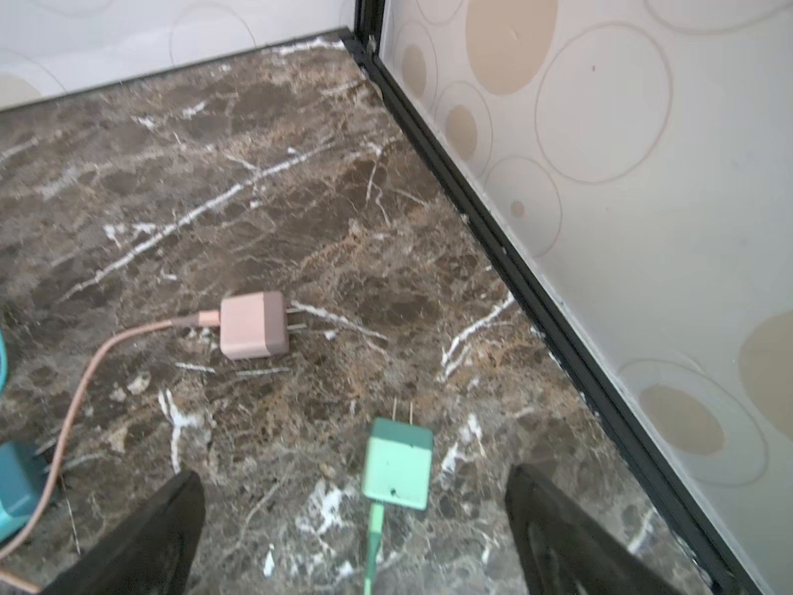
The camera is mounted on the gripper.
Would you say the pink charger sits to the right of the claw? Yes or no?
=> no
In the camera image, which side of the gripper is the green plug on: left or right?
=> right
Which vertical direction in the frame gets the green plug over to the pink charger?
=> up
